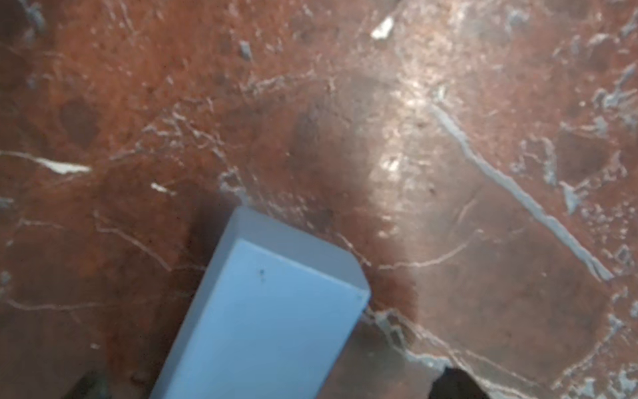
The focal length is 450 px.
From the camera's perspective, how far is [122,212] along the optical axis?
90mm

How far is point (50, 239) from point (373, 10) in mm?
78

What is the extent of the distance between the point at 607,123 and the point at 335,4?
65mm

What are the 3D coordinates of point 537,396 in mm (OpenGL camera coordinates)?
(56, -47, -129)

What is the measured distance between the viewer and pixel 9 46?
0.242 feet

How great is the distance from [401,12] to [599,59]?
0.044m

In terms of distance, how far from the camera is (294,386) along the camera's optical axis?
3.75 inches

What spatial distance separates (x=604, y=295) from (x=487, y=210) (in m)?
0.040

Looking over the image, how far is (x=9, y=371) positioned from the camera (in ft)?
0.320

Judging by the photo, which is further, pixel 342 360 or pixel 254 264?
pixel 342 360

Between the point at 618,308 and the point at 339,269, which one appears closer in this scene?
the point at 339,269

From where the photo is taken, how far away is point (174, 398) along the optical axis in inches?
3.57

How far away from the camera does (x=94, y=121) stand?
0.082m

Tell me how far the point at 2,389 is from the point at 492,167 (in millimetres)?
118

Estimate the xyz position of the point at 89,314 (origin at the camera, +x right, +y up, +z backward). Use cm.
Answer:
(-5.0, -2.3, -9.7)

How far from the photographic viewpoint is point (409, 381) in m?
0.120

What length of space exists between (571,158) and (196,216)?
8.3cm

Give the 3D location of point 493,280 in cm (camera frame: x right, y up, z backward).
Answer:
(4.0, -1.7, -11.3)

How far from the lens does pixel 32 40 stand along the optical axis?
74 millimetres

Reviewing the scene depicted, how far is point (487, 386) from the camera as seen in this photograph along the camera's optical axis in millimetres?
125

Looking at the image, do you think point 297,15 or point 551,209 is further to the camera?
point 551,209
